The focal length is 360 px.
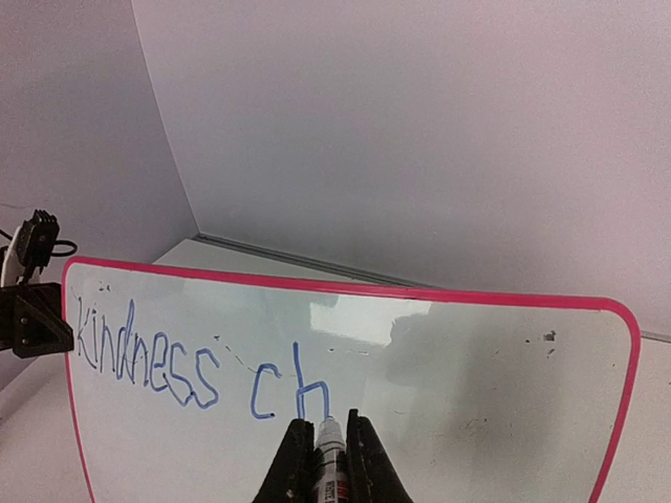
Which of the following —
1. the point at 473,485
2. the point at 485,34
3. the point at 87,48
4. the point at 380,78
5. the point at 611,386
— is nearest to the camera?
the point at 611,386

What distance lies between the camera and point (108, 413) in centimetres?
25.6

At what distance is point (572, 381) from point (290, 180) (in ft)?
1.888

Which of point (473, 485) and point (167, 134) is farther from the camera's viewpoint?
point (167, 134)

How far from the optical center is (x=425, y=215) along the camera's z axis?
53.8 cm

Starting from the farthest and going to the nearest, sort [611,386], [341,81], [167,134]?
[167,134], [341,81], [611,386]

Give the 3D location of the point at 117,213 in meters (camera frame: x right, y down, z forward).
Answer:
(-0.473, -0.089, 0.718)

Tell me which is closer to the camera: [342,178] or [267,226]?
[342,178]

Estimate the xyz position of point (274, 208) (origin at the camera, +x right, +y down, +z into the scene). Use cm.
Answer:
(-10.8, -9.1, 72.2)

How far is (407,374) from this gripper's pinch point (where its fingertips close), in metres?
0.100

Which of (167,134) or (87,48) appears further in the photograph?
(167,134)

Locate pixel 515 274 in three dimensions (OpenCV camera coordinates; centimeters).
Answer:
(28.6, 3.2, 50.1)

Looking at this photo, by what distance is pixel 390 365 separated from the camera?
187mm

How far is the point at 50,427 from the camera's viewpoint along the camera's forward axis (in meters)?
0.414

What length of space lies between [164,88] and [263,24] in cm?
34.1

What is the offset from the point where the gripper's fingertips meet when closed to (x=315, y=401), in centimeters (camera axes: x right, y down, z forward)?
(-1.0, 3.6, 10.6)

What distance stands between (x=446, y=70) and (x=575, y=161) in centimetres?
19.8

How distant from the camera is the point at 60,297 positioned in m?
0.297

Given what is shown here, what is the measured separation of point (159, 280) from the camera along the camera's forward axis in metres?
0.236

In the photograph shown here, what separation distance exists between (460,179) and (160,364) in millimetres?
430

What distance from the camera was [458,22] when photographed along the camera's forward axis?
0.349 meters

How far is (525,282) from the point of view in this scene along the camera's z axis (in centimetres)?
49.7

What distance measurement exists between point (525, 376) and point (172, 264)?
2.570 ft

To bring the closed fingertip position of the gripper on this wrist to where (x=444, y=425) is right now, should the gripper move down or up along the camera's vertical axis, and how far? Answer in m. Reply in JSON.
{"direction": "down", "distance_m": 0.044}

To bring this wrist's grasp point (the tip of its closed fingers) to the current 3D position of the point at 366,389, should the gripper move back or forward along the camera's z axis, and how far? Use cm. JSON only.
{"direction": "forward", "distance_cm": 9.7}

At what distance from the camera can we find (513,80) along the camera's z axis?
14.07 inches

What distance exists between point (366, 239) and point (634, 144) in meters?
0.452
